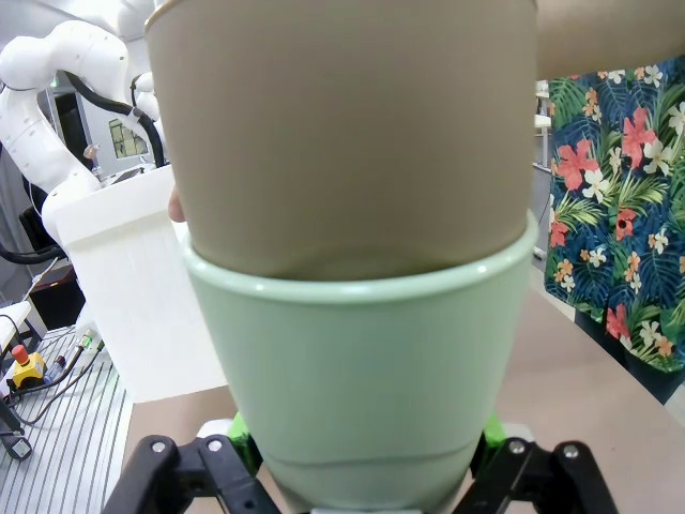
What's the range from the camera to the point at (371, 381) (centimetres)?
Roughly 6.9 cm from the viewpoint.
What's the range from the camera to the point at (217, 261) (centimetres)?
Roughly 6.8 cm from the viewpoint.
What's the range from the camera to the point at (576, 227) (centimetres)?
Roughly 54.6 cm from the viewpoint.
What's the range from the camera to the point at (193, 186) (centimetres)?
Roughly 6.4 cm from the viewpoint.
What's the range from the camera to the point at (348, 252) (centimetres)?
Roughly 6.2 cm from the viewpoint.
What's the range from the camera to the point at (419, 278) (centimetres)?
Roughly 6.1 cm from the viewpoint.
